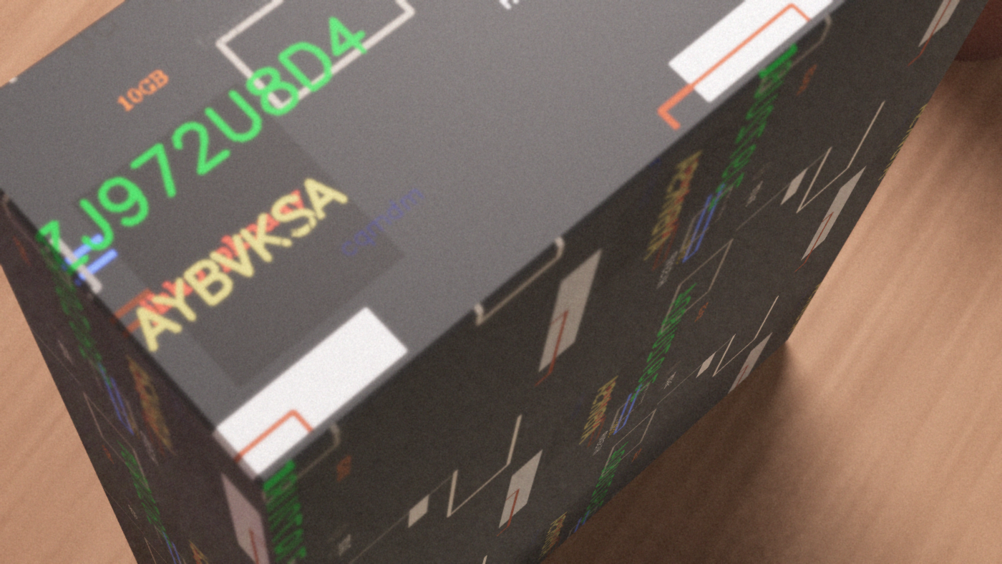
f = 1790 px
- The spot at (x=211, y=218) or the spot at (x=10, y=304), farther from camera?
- The spot at (x=10, y=304)
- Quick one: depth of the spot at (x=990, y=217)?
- 47.0 centimeters
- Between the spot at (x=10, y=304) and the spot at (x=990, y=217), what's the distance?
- 25.2 centimeters
